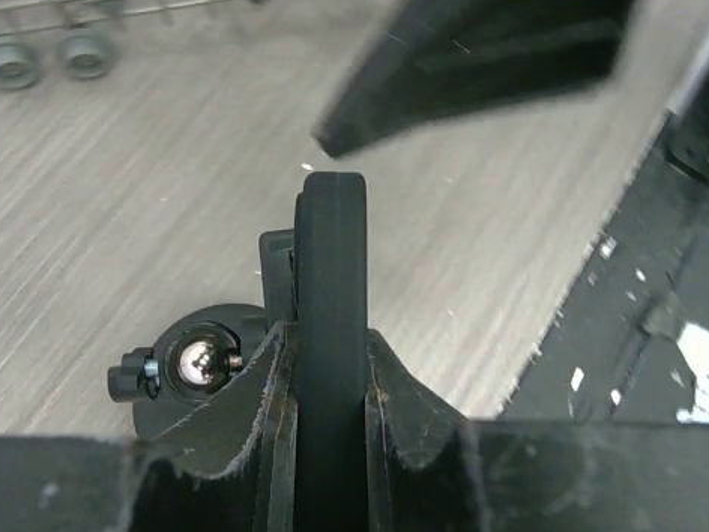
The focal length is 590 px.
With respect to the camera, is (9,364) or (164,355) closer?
(164,355)

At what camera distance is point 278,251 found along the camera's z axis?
177 millimetres

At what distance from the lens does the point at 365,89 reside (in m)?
0.146

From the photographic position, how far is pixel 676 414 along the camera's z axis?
14.78 inches

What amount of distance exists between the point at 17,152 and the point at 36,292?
9.6 cm

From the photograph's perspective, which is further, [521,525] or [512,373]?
[512,373]

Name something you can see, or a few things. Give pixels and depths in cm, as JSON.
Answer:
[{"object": "phone", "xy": [329, 244], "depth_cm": 10.5}]

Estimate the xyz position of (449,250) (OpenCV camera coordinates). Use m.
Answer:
(0.063, -0.011, 0.392)

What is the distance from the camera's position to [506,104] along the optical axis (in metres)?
0.162

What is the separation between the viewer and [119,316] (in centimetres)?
35.1

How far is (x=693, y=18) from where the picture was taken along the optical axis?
1.573 ft

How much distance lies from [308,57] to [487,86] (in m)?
0.291

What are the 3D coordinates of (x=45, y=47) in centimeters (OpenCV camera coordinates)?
(-21.1, -14.9, 39.3)

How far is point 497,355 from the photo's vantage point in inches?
14.77

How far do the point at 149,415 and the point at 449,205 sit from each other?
0.230 meters

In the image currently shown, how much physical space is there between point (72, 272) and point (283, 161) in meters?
0.150

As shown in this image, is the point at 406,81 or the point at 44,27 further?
the point at 44,27

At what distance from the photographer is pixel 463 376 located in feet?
1.208
